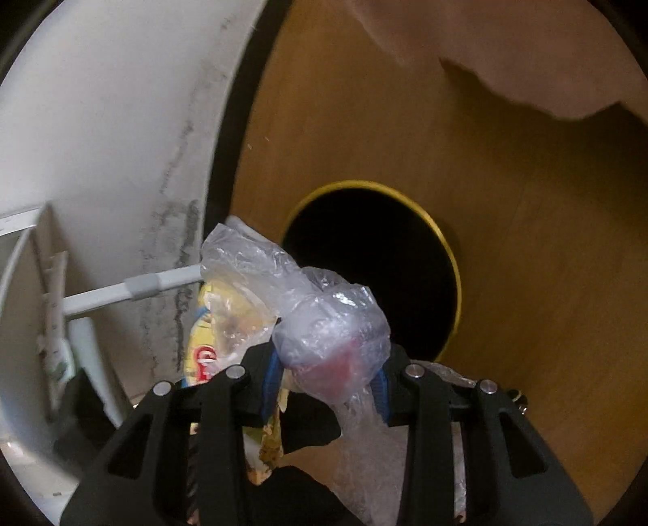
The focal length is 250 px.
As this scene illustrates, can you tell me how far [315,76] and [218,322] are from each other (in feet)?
2.133

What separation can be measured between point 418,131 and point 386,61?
19.8cm

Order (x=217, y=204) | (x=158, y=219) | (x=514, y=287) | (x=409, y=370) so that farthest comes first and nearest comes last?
(x=217, y=204)
(x=158, y=219)
(x=514, y=287)
(x=409, y=370)

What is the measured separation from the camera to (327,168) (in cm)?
54.4

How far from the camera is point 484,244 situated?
1.205 ft

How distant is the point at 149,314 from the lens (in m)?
0.744

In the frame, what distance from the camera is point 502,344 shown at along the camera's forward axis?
0.362 meters

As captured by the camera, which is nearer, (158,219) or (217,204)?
(158,219)

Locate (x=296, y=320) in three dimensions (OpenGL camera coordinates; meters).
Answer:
(-0.011, -0.021, -0.095)

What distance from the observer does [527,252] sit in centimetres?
31.7

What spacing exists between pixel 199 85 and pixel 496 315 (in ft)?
3.082

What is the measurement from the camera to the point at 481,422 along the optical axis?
5.3 cm

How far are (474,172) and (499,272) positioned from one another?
182mm

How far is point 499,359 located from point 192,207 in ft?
3.062

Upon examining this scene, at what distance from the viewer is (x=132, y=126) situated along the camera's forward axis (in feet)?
1.416

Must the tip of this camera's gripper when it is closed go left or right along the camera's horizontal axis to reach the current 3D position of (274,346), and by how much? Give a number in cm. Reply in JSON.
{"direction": "left", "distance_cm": 2.1}

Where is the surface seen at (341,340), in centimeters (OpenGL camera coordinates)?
(0.7, -2.7, -8.9)

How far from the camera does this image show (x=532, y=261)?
31.2cm

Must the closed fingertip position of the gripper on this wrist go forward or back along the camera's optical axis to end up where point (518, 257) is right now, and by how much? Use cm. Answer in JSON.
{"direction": "forward", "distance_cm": 20.1}

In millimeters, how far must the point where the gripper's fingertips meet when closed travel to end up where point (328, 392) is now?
38

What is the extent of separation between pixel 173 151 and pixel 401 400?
792mm

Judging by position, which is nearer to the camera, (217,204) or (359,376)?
(359,376)

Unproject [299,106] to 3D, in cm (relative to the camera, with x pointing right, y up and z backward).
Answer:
(-6.3, 42.8, -55.8)

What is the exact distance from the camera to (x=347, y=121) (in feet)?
1.598

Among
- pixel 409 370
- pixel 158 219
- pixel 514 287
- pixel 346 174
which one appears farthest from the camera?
pixel 158 219

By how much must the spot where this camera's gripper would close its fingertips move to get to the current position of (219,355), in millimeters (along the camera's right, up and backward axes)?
(-63, -16, -2)
